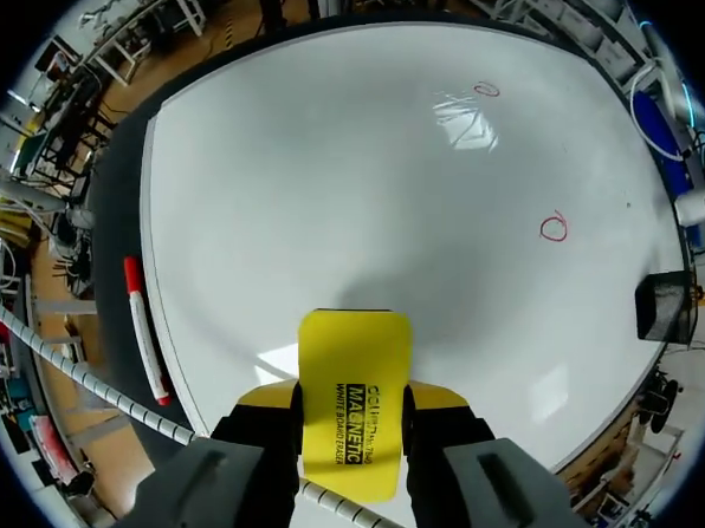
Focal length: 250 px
The camera is separated from the eraser at <351, 354> by 9 cm.
The picture puts the marker at <142, 330> at a depth of 16 cm.
As the crow flies, the eraser at <351, 354> to the marker at <142, 330> is 21 cm.
The estimated distance from the spot at pixel <168, 411> to the spot at pixel <383, 137> is 32 cm.
Measured point to point, the spot at pixel <510, 367> and the spot at pixel <213, 258> are 25 cm apart.
The 3D distance between the spot at pixel <359, 193> and the spot at pixel <434, 254> comes to 7 cm.
The camera is separated from the spot at pixel <510, 367> by 15 cm.
